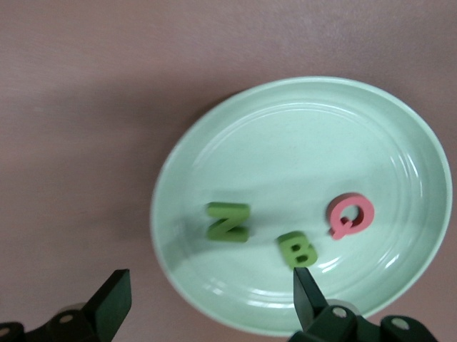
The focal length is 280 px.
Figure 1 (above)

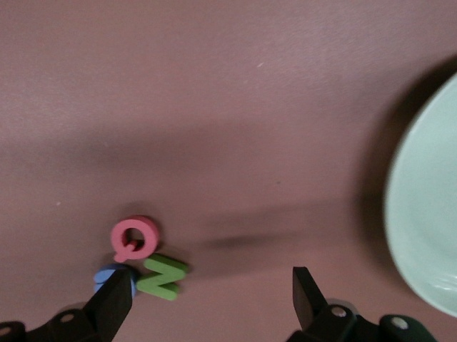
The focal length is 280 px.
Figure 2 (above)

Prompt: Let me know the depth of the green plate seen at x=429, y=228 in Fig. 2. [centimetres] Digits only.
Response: 20.0

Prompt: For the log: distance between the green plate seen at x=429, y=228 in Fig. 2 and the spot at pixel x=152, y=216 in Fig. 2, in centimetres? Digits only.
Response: 20.3

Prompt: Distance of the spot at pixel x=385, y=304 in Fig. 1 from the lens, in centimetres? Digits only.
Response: 20.8

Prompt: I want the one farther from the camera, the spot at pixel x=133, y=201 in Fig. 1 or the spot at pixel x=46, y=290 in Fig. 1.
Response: spot at pixel x=46, y=290 in Fig. 1

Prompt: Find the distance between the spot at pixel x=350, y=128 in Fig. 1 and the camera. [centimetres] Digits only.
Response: 18.1

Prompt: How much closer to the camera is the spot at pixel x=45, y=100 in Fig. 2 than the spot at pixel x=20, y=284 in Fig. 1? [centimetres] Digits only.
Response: 5.4

